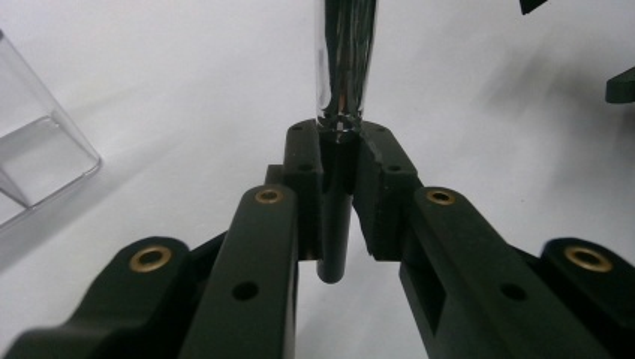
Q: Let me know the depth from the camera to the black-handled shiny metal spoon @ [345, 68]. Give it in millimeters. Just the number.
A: 87
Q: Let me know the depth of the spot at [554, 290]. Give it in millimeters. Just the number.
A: 61
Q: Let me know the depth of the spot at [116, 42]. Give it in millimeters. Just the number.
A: 252
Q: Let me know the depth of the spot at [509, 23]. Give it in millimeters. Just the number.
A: 324
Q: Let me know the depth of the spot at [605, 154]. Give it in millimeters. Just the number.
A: 245
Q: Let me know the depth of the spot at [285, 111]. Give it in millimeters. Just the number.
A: 233
